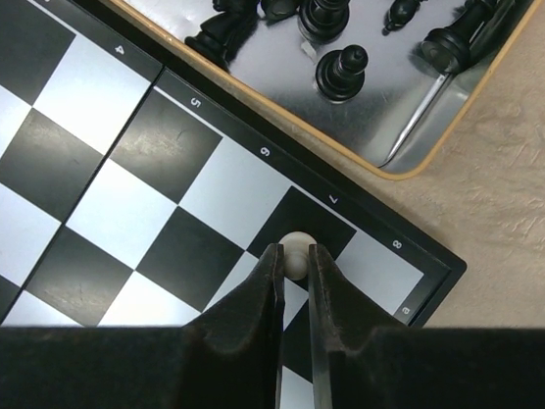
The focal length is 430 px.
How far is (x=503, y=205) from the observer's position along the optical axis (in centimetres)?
17.8

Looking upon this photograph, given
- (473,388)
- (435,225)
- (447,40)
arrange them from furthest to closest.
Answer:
1. (435,225)
2. (447,40)
3. (473,388)

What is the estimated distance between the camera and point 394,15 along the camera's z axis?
0.161 m

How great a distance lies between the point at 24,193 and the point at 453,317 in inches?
7.28

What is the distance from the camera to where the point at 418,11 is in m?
0.166

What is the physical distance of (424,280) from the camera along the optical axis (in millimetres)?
167

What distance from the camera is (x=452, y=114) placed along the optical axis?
0.134 meters

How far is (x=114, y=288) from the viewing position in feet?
0.565

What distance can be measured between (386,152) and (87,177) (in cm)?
11.8

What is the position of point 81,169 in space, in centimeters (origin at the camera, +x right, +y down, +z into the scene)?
(-7.2, -1.3, 16.6)

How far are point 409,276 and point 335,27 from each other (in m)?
0.101

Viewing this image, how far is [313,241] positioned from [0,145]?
12.3 centimetres

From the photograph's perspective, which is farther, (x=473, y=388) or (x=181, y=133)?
(x=181, y=133)

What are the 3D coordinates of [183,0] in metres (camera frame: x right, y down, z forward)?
(-0.034, -0.079, 0.167)

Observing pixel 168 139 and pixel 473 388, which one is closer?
pixel 473 388

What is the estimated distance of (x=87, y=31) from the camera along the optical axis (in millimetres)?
160

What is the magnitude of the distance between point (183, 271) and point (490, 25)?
0.150 m

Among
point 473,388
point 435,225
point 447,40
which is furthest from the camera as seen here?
point 435,225

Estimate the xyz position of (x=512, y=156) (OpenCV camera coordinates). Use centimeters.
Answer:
(10.3, -2.1, 17.5)

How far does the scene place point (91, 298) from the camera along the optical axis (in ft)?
0.567

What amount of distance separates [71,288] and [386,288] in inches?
4.94

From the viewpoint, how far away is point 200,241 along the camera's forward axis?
0.168 metres

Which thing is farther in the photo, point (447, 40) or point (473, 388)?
point (447, 40)
